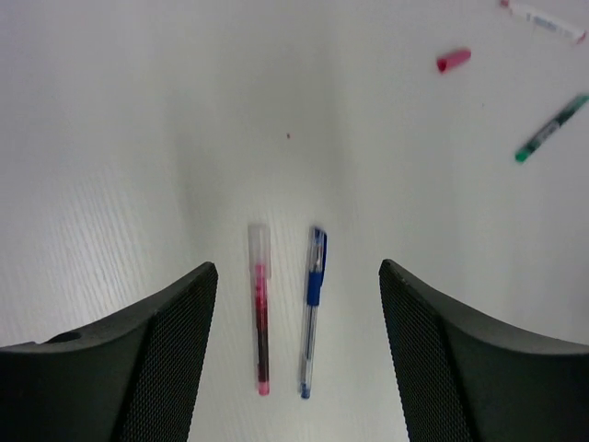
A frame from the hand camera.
In top-left-origin pixel coordinates, would checking whether the y of the small red pen cap at <454, 59> is below the y of the green pen at <550, 127> numerically return true? Answer: Yes
For someone standing across from the camera and looking straight back at it, is the green pen at <550, 127> to the left or right of the small red pen cap at <454, 59>? Answer: Left
Suppose the arm on whichever side of the frame is closer handles the green pen at <550, 127>. Is that the left-side arm? Answer: No
Suppose the image is rotated so its right edge becomes the top edge. Would the small red pen cap at <454, 59> be above or below the white pen at <543, 19>? Answer: Below
With y measured downward from the top of the image, whose center has the lower y number, the white pen at <543, 19> or the green pen at <550, 127>? Answer: The white pen
